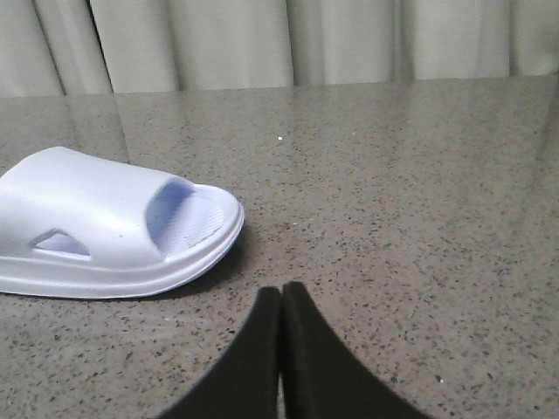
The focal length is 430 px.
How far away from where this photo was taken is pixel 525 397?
16.4cm

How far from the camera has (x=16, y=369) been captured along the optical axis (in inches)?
7.50

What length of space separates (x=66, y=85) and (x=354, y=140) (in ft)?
1.500

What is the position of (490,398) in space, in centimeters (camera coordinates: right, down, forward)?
(7.9, 7.6, 16.5)

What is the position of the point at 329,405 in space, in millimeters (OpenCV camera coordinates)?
(7, 30, 63)

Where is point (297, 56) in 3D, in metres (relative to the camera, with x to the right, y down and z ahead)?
(0.020, -0.201, 0.599)

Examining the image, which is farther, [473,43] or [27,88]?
[27,88]

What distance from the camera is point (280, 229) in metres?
0.278

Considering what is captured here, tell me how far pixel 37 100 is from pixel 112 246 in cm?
49.7

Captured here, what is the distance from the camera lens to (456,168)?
341 millimetres

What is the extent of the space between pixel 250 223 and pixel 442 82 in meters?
0.402

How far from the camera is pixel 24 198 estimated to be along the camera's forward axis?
21.7 cm

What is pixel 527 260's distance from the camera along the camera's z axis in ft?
0.774

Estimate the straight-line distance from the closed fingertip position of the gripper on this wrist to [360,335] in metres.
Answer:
0.091

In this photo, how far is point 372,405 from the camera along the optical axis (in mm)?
63

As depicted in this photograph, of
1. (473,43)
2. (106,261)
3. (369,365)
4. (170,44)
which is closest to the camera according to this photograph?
(369,365)

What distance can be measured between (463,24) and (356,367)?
58.0 cm

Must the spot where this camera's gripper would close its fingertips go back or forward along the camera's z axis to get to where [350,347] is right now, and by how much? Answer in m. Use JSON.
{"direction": "forward", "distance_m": 0.073}

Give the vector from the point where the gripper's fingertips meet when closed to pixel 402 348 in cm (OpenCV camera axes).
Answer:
(5.1, 3.3, 7.0)

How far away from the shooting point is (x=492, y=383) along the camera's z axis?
0.559 feet

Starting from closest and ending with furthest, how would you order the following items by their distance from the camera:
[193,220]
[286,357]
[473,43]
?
[286,357] < [193,220] < [473,43]

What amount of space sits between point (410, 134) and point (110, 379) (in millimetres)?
329

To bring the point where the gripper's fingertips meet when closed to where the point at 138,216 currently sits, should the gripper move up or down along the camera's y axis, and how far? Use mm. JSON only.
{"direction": "up", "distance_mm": 23}

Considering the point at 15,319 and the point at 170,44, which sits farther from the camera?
the point at 170,44

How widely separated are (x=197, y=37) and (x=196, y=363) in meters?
0.519

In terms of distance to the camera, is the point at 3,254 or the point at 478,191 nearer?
the point at 3,254

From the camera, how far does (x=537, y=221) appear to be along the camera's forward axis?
0.269 meters
